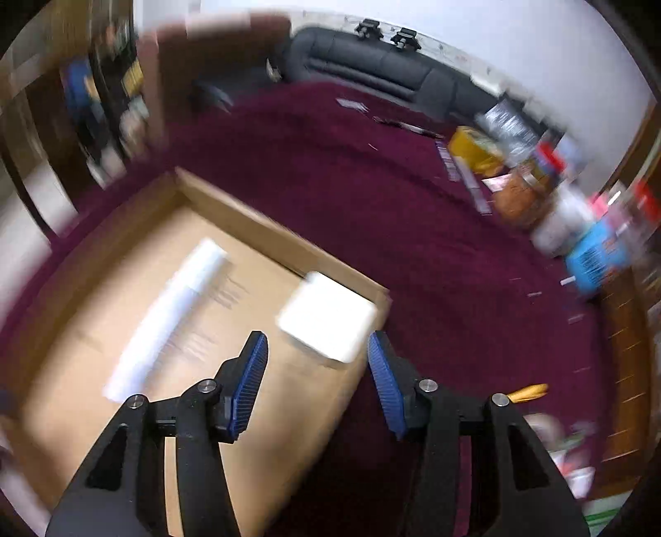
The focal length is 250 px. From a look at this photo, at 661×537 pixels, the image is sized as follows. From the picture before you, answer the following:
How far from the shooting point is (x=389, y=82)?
0.988 metres

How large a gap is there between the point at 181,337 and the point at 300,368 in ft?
0.283

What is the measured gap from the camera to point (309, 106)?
0.374 metres

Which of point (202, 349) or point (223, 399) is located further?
point (202, 349)

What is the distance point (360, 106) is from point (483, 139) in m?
0.254

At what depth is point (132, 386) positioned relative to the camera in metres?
0.131

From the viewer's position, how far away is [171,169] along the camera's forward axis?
243 mm

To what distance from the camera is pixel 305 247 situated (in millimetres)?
178

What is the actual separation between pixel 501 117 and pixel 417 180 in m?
1.089

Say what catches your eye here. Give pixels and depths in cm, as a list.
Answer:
- long white tube (164, 313): 16.3 cm
- shallow cardboard tray (255, 215): 18.2 cm
- white plug adapter (326, 315): 16.3 cm

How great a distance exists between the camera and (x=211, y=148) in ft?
0.890

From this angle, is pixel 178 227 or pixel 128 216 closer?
pixel 128 216

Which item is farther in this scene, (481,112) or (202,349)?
(481,112)

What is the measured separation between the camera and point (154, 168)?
0.241m

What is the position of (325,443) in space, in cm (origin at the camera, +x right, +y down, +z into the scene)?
(0.5, 11.3, 14.0)

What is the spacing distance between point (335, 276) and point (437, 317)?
0.336ft

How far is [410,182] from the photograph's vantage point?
299mm

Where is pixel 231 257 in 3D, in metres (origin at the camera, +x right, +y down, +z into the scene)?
(-0.069, -0.011, 0.199)
